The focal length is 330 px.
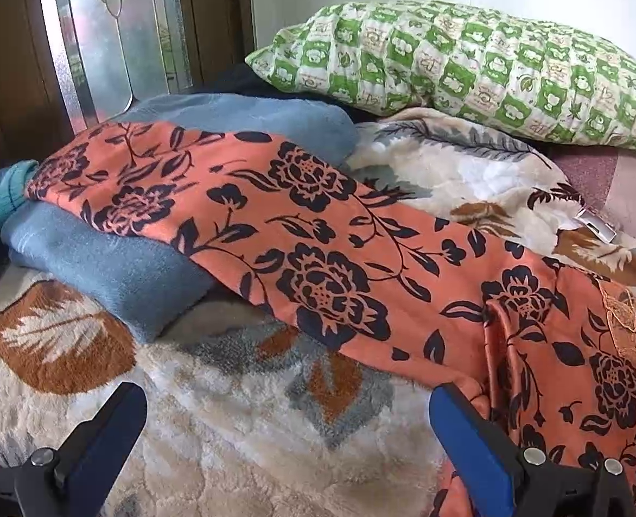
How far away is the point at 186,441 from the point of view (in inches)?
5.45

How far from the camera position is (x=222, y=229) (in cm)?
19.4

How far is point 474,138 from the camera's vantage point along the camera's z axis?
385 millimetres

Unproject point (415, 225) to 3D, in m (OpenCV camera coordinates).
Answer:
(0.081, -0.028, 0.265)

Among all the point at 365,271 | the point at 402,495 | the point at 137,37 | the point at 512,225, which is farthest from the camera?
the point at 137,37

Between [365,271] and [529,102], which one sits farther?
[529,102]

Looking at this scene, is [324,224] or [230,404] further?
[324,224]

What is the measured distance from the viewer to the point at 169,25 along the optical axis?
0.64 metres

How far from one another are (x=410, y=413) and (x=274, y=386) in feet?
0.25

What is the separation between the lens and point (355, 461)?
13.7cm

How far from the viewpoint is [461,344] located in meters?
0.18

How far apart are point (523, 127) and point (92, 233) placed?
1.538 ft

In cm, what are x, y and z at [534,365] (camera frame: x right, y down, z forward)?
(13.9, 6.3, 17.0)

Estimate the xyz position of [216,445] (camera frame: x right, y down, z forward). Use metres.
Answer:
(-0.048, 0.091, 0.139)

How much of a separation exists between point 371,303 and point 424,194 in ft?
0.58

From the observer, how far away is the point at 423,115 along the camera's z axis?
398 mm

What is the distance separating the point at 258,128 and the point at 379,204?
5.17 inches

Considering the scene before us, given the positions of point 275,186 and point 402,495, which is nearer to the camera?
point 402,495

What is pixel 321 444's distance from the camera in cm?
14.3

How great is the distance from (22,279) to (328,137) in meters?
0.32

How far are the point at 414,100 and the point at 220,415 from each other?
42.0cm

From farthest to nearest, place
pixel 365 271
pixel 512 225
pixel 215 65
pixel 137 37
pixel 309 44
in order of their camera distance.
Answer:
1. pixel 215 65
2. pixel 137 37
3. pixel 309 44
4. pixel 512 225
5. pixel 365 271

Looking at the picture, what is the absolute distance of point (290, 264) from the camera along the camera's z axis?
7.91 inches
